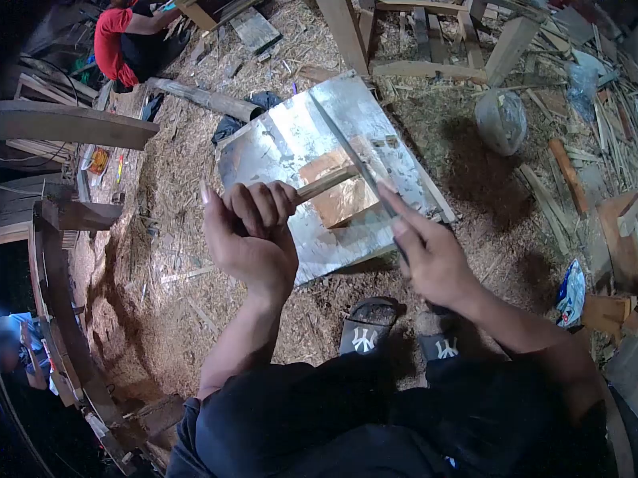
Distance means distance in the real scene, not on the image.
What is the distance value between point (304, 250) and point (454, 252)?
227 millimetres

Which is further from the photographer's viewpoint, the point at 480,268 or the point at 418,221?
the point at 480,268

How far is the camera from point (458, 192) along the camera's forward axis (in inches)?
18.67

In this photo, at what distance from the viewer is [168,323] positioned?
32.44 inches

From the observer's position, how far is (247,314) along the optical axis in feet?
0.802

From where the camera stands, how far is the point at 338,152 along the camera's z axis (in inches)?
13.58

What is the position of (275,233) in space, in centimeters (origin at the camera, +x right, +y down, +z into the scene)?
(-4.0, -0.5, 22.4)

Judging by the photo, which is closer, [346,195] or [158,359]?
[346,195]

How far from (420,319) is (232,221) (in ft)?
1.478

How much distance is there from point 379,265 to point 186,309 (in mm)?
687

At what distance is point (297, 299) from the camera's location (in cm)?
60.9

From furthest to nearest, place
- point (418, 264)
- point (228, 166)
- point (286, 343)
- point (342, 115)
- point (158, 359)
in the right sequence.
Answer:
point (158, 359), point (286, 343), point (228, 166), point (342, 115), point (418, 264)

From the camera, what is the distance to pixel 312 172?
0.347 meters

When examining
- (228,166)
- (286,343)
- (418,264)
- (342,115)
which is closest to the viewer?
(418,264)

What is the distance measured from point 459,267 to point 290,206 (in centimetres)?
18.4

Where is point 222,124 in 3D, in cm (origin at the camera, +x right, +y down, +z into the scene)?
(-30.8, -35.4, 66.3)

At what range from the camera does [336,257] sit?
37.7cm

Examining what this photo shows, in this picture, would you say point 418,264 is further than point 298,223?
No

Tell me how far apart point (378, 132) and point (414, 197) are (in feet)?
0.397

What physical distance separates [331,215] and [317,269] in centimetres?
9.2

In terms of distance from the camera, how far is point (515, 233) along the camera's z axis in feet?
1.419

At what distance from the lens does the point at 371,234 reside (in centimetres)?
36.5

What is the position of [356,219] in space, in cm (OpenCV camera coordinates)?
(5.7, -3.0, 37.1)
